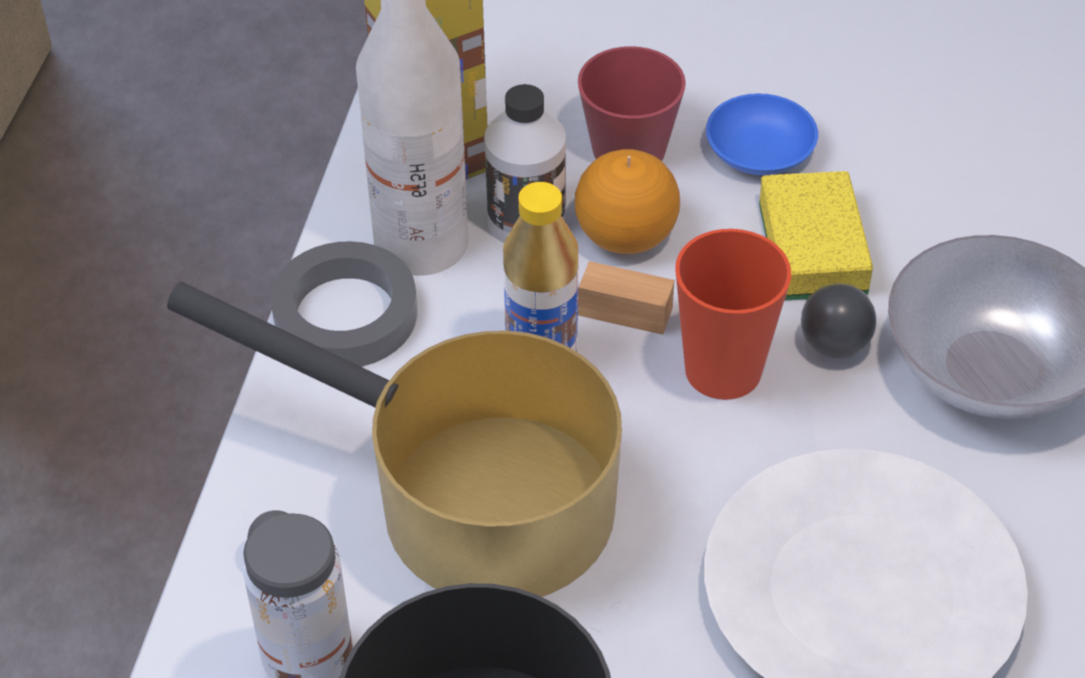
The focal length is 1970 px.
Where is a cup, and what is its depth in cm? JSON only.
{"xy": [731, 283], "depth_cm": 146.9}
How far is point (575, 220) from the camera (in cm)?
159.9
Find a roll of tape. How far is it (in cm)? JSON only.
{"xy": [347, 266], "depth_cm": 154.8}
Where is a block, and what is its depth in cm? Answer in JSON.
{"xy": [625, 297], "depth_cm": 149.9}
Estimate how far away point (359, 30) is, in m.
3.026
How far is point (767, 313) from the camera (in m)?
1.395
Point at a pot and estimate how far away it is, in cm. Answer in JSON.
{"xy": [472, 447], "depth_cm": 144.1}
